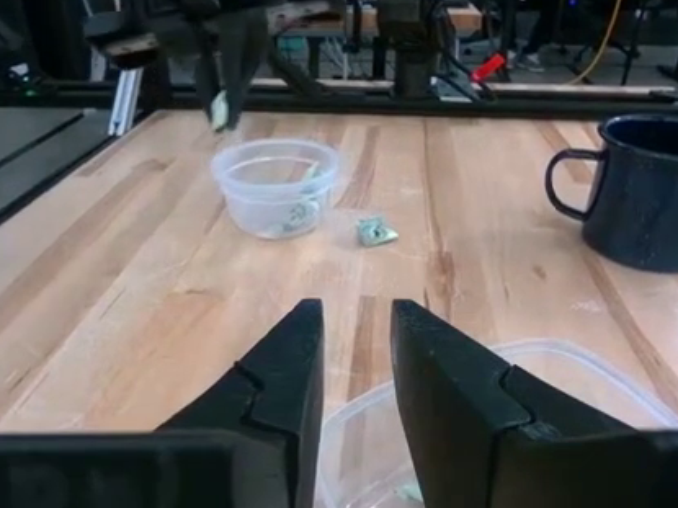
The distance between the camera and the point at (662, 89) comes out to 740 mm.
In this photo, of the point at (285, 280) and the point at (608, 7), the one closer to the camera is the point at (285, 280).
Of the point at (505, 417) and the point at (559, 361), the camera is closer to the point at (505, 417).
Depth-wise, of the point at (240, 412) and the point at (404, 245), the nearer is the point at (240, 412).
